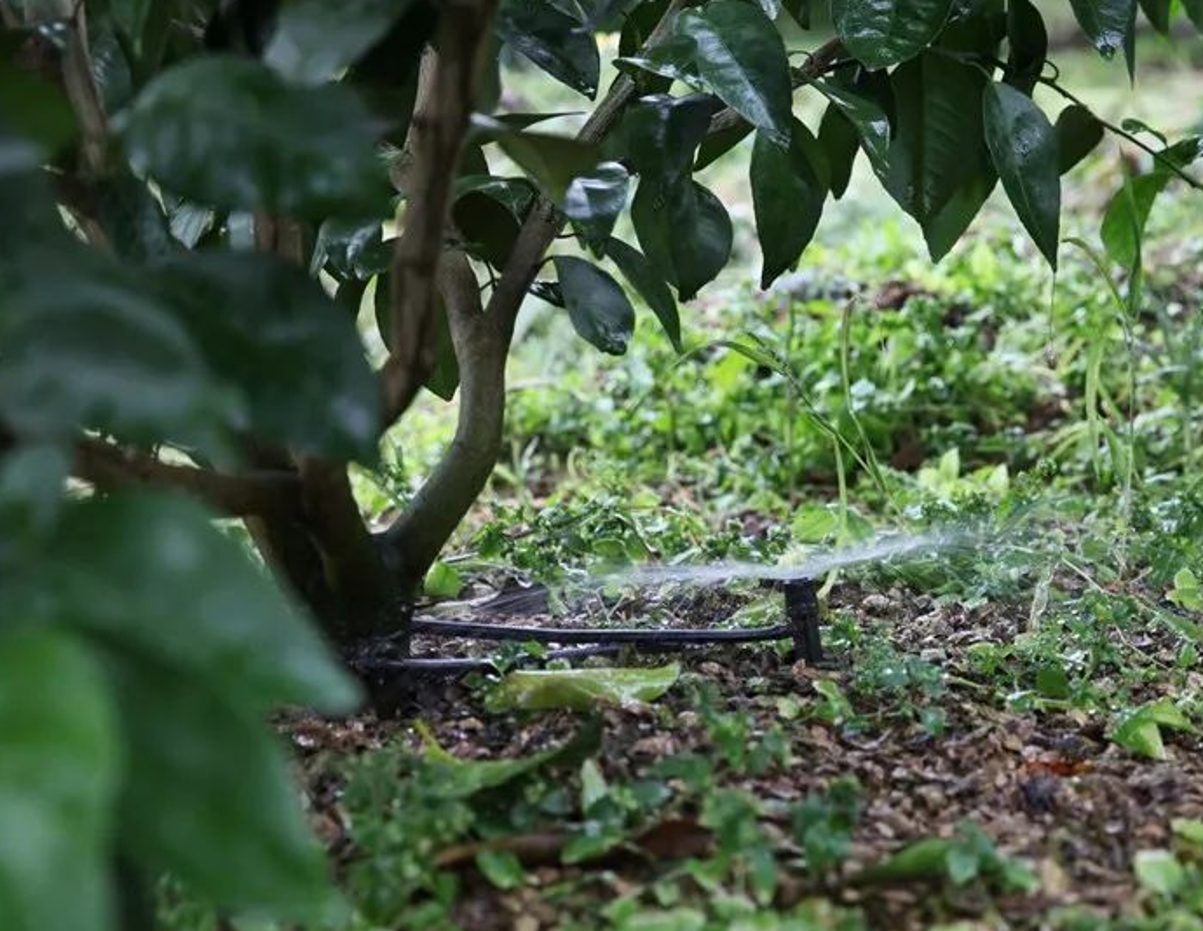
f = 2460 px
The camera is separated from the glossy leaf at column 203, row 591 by 72.7 cm.
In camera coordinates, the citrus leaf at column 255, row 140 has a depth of 77.6 cm.
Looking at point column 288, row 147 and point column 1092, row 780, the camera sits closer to point column 288, row 147.
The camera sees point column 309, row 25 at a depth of 81.0 cm.
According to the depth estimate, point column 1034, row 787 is 99.3 cm from the camera.
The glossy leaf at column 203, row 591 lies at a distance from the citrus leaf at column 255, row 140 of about 14.8 cm.
